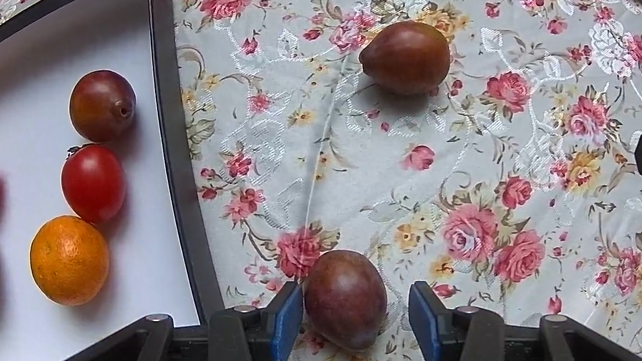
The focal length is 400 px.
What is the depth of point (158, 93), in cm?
14.3
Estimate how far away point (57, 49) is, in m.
0.179
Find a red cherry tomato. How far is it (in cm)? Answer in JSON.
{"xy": [91, 178], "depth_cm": 15.1}
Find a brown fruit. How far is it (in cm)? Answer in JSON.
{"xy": [345, 289], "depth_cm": 15.1}
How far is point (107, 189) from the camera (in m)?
0.155
